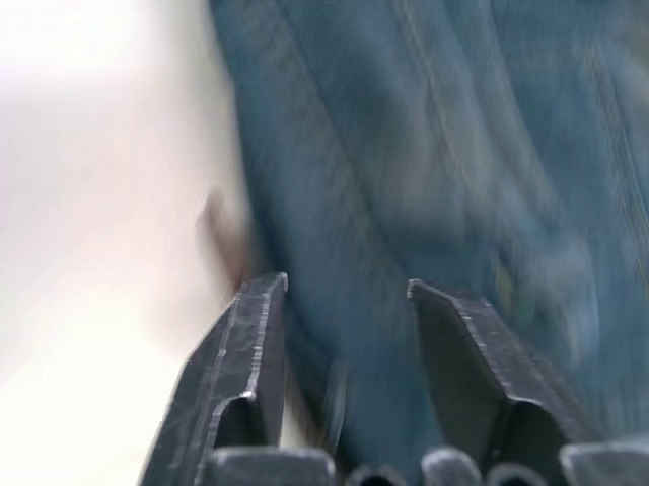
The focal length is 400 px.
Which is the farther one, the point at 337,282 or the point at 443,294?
the point at 337,282

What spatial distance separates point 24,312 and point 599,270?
206 millimetres

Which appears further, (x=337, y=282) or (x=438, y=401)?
(x=337, y=282)

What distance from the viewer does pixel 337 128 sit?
0.432ft

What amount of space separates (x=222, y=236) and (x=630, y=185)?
168 millimetres

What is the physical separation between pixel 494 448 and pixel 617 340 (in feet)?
0.377

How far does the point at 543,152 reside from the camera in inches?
6.37

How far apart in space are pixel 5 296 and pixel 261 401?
0.406 feet

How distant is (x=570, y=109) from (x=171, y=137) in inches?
6.46

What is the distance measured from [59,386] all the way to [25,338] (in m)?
0.020

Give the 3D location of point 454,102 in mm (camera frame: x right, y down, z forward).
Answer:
(48, -51, 148)

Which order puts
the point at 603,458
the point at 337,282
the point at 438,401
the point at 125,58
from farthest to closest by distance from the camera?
1. the point at 125,58
2. the point at 337,282
3. the point at 438,401
4. the point at 603,458

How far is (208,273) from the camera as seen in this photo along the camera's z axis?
0.475 ft

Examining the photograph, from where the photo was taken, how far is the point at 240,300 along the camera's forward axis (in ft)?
0.264

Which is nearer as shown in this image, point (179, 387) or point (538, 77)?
point (179, 387)

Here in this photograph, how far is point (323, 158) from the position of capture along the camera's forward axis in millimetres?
130

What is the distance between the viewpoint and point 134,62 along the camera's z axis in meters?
0.156

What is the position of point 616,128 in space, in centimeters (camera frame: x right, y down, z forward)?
(12.3, -4.8, 16.8)

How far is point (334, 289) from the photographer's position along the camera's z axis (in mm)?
122

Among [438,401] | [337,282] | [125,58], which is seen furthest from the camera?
[125,58]

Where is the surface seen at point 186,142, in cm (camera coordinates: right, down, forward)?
(-5.4, -3.8, 15.3)

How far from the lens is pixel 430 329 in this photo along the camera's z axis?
9.1 centimetres

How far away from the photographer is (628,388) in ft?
0.480
